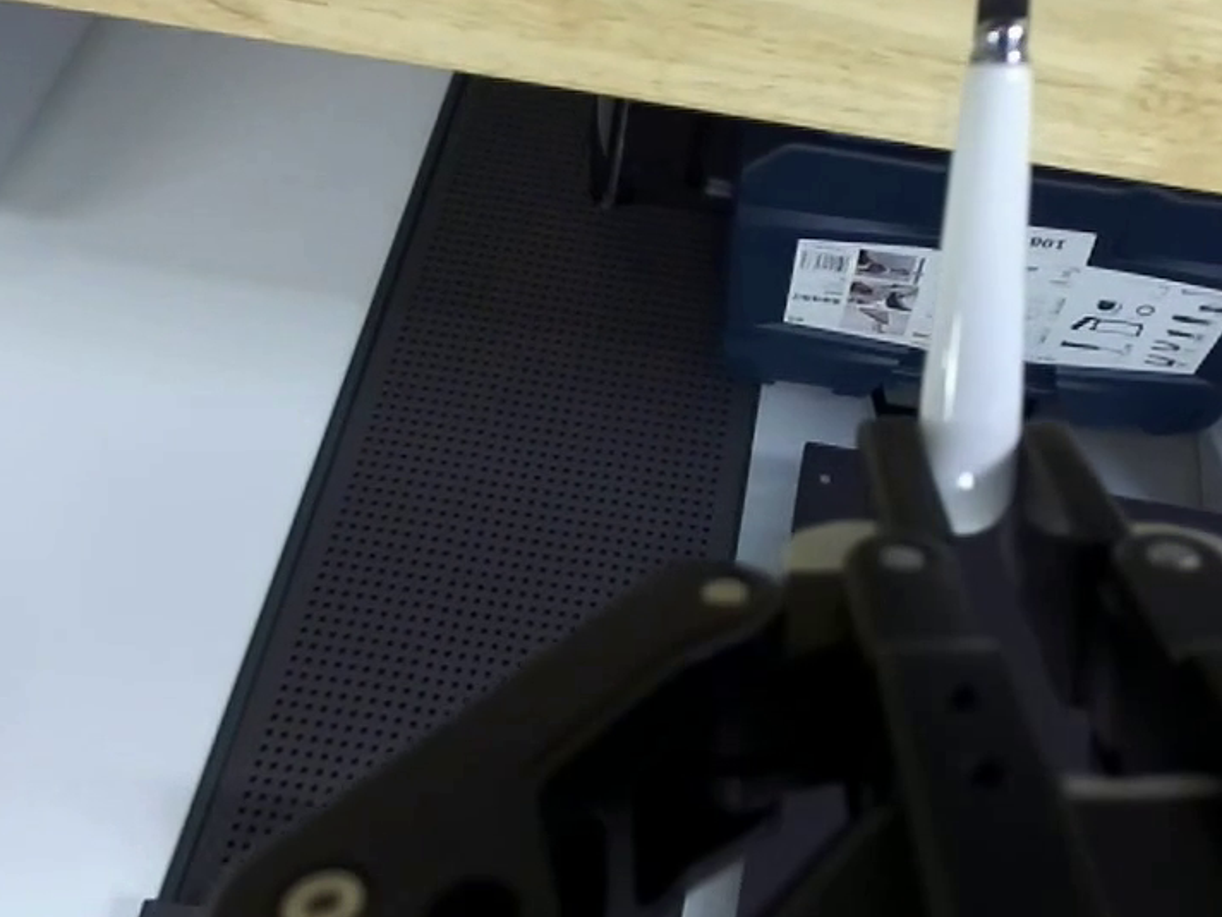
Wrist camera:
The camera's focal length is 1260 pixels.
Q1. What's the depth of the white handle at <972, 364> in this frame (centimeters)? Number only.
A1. 15.7

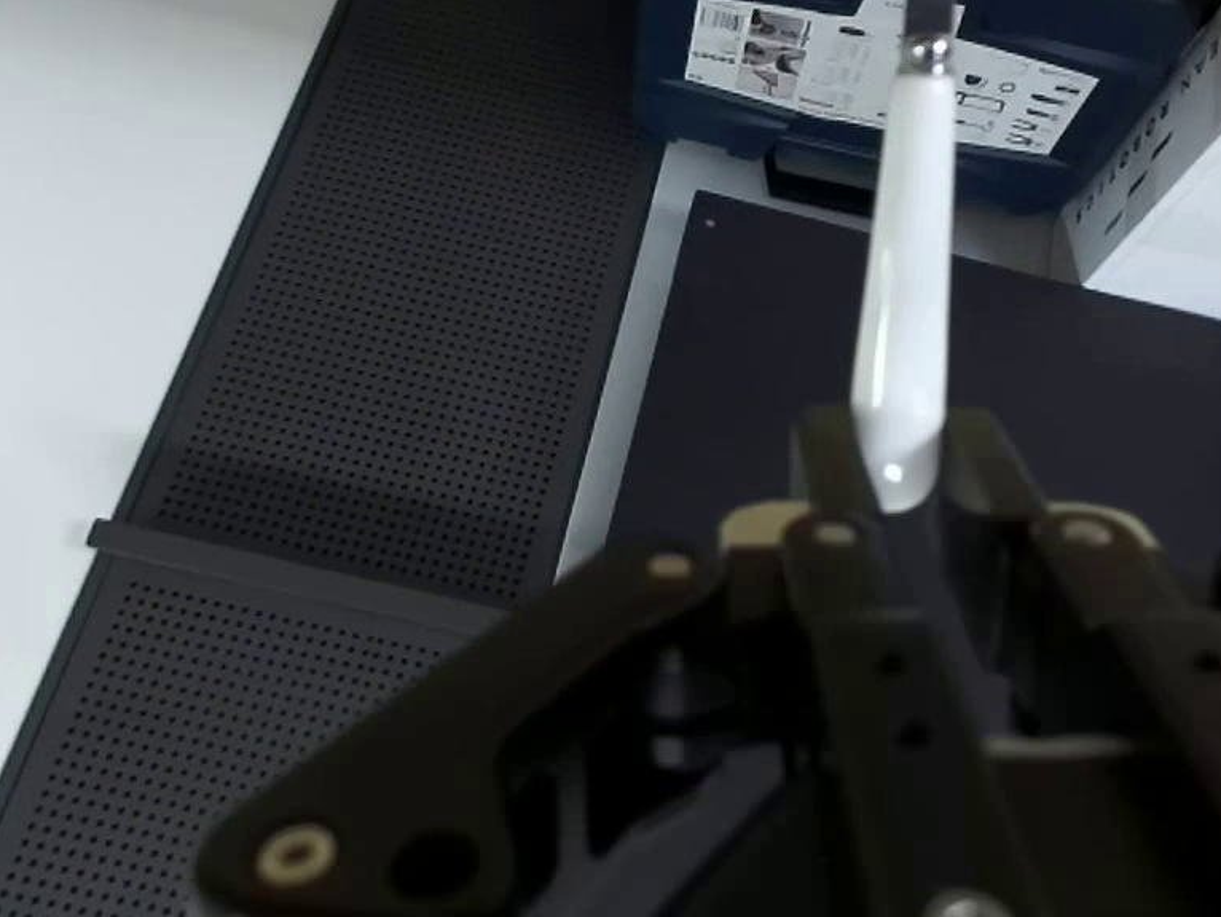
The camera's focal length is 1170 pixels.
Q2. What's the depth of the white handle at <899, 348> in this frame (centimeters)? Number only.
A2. 15.7

